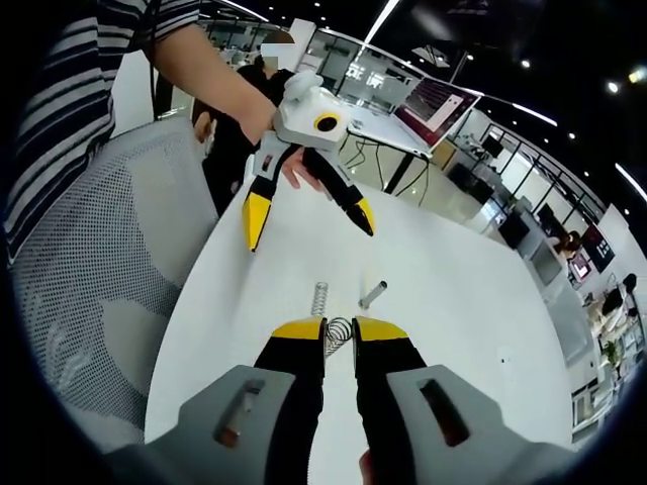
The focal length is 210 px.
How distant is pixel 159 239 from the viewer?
201 millimetres

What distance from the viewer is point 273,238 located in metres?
0.348

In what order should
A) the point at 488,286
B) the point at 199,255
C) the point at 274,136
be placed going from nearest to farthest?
the point at 274,136 < the point at 199,255 < the point at 488,286

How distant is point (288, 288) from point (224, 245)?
0.388 feet

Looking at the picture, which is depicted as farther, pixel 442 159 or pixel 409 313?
pixel 442 159

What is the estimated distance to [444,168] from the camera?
4.288m

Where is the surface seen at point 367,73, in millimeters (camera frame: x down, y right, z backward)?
(-3686, 816, -3867)

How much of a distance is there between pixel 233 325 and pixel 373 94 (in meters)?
5.277

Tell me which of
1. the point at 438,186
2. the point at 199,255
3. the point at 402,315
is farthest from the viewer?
the point at 438,186

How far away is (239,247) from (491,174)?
213.72 inches

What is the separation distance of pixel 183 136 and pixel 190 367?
0.282 meters

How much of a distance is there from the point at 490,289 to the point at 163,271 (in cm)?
80.4

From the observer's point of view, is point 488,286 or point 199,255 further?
point 488,286

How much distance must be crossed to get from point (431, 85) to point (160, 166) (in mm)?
921

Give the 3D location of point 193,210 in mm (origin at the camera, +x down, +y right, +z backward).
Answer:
(-33, -201, -264)

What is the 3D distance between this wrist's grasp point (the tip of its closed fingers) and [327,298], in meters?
0.181

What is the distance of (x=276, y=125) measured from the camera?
0.215 metres

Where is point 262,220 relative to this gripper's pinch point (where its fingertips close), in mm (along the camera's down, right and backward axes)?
(-73, -66, -59)

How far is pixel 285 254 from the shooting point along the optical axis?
13.21 inches

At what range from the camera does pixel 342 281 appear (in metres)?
0.339

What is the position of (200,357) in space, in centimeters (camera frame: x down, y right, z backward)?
(13.4, -14.2, -17.0)

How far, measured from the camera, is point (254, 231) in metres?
0.178

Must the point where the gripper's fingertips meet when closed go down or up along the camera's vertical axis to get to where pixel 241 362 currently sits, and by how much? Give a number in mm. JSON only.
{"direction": "down", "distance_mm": 79}

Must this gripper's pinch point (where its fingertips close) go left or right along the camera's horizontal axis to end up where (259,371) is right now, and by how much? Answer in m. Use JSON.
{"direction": "left", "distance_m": 0.029}

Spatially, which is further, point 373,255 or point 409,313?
point 373,255

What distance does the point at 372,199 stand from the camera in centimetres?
61.4

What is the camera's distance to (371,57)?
11.768 feet
